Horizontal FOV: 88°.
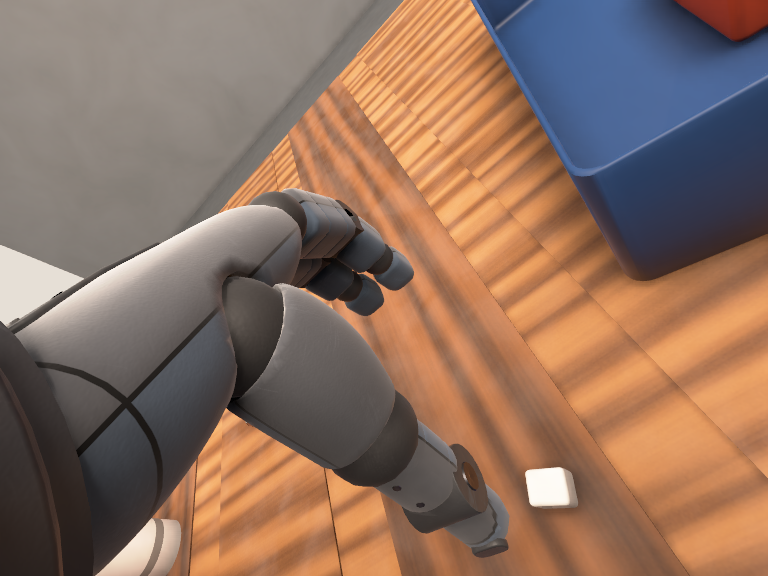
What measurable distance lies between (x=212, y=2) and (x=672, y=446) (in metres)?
2.72

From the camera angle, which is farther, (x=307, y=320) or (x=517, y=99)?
(x=517, y=99)

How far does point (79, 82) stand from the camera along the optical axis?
2.19 m

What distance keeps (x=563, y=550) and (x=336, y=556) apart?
0.659 feet

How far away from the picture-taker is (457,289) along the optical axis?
1.312 feet

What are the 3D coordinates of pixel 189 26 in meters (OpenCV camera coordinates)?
(-1.059, -1.424, 2.165)

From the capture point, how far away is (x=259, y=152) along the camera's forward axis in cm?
247.3

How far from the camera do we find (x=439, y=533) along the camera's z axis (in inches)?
11.95

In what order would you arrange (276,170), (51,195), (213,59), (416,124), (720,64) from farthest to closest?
(51,195)
(213,59)
(276,170)
(416,124)
(720,64)

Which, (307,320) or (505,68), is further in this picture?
(505,68)

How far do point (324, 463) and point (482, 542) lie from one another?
55 millimetres

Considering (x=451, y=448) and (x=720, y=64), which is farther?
(x=720, y=64)

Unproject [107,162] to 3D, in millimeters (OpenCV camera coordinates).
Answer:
(-1731, -786, 2489)

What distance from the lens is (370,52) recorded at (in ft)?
2.80

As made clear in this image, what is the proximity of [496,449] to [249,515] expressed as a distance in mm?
312

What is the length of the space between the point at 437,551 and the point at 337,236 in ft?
0.90

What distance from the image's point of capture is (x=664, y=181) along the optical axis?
0.21 metres

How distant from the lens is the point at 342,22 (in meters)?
2.34

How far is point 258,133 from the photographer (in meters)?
2.62

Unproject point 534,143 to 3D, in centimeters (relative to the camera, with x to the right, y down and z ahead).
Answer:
(15.9, -15.3, 42.0)

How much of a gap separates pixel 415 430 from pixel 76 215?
3.32 metres

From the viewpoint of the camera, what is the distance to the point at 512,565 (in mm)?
263

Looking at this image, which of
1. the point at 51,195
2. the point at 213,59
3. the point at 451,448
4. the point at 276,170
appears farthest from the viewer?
the point at 51,195
